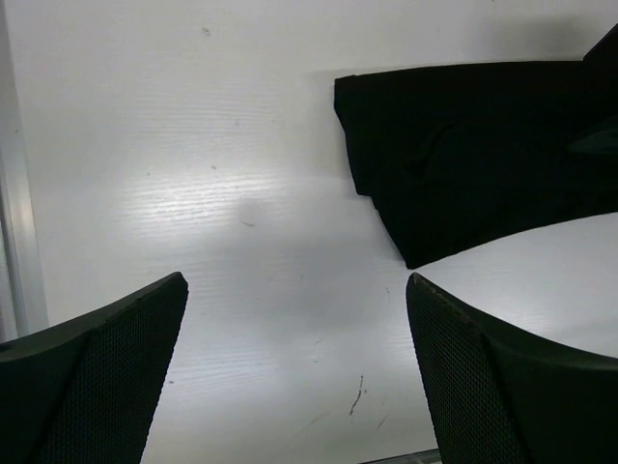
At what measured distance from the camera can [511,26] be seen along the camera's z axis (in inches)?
14.41

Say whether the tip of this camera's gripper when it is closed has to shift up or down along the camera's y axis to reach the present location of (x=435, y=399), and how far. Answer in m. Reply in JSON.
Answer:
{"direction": "down", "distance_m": 0.033}

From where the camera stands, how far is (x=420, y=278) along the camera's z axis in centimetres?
13.5

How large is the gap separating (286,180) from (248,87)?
87 mm

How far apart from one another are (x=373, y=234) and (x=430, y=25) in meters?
0.203

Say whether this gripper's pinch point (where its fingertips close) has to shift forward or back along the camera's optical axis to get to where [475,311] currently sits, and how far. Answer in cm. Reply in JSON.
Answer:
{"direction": "back", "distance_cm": 4.9}

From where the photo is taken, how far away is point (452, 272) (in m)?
0.372

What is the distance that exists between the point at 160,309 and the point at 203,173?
22.3 cm

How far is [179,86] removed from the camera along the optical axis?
32.1 cm

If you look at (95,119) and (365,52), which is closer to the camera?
(95,119)

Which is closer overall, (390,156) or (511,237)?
(390,156)

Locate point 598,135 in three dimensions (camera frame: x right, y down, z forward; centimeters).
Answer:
(21.5, -7.4, 27.9)

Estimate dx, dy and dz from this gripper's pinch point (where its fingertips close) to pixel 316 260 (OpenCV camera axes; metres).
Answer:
(0.013, 0.006, 0.200)

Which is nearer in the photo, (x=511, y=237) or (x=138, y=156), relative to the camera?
(x=138, y=156)

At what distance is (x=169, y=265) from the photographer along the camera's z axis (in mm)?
329

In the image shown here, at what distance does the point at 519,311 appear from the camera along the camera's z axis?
0.387 metres

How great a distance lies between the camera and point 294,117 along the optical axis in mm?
338

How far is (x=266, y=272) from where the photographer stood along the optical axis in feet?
1.124

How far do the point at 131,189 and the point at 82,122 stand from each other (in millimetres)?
67

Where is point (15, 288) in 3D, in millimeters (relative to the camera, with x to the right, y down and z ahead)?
(-244, 44, 312)

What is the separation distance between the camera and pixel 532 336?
0.276 ft

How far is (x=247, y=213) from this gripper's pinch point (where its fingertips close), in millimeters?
197

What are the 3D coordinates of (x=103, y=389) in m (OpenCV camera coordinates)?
(-0.049, 0.037, 0.090)

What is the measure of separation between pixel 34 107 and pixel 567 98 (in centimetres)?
48.7

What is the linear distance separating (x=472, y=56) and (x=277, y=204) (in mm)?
236
